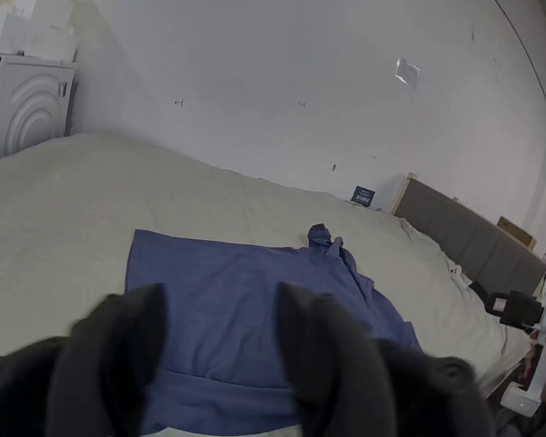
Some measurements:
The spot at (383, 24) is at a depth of 109.3 centimetres.
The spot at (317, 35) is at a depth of 106.3 centimetres.
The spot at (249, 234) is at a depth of 67.7 centimetres.
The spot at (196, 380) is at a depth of 26.2 centimetres.
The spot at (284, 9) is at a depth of 95.8 centimetres.
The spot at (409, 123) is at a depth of 144.7 centimetres.
